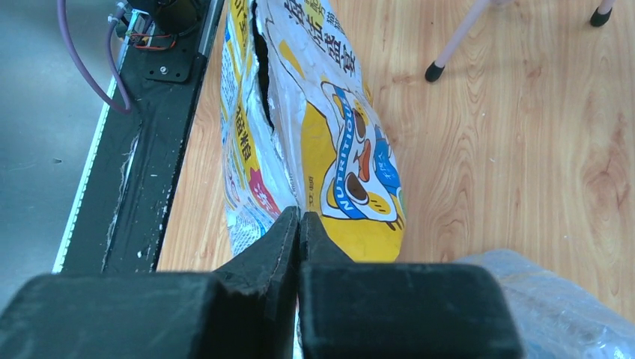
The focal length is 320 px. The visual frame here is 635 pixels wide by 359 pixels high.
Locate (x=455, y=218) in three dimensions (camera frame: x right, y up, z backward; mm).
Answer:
(179, -51, -405)

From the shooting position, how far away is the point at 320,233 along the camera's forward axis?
0.366ft

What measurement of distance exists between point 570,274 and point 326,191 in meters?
0.38

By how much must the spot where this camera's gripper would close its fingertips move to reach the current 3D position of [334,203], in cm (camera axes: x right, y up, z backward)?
(1.8, 0.3, -4.5)

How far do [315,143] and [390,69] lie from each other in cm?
32.9

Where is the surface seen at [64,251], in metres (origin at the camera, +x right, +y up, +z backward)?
(-0.327, -0.097, -0.416)

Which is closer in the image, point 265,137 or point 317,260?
point 317,260

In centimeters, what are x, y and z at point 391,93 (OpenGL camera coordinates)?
(10.7, 11.7, -44.7)

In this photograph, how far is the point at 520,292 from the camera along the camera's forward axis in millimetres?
259

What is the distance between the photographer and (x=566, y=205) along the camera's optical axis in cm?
40.2

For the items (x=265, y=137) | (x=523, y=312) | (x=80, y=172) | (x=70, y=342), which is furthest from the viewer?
(x=80, y=172)

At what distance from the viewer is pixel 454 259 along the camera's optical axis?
1.290 feet

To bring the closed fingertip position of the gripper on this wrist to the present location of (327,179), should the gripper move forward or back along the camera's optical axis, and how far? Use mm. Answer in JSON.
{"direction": "forward", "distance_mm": 40}

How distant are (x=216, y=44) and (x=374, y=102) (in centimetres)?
24.9

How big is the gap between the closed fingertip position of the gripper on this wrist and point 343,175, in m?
0.07

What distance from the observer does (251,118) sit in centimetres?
16.1

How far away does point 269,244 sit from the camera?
10.2 cm

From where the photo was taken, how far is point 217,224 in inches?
16.42

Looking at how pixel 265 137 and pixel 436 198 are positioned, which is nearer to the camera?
pixel 265 137

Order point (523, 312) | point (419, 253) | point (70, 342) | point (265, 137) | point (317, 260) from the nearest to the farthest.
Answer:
1. point (70, 342)
2. point (317, 260)
3. point (265, 137)
4. point (523, 312)
5. point (419, 253)

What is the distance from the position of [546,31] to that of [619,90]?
4.95 inches

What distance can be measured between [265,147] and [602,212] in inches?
18.01

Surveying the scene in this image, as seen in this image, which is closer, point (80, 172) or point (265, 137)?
point (265, 137)

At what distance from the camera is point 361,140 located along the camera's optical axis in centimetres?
23.2

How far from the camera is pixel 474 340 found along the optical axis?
0.03m

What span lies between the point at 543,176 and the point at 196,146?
46.1 centimetres

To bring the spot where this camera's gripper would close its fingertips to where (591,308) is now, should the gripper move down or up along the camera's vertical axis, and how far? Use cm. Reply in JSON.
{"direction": "down", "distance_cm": 6.9}
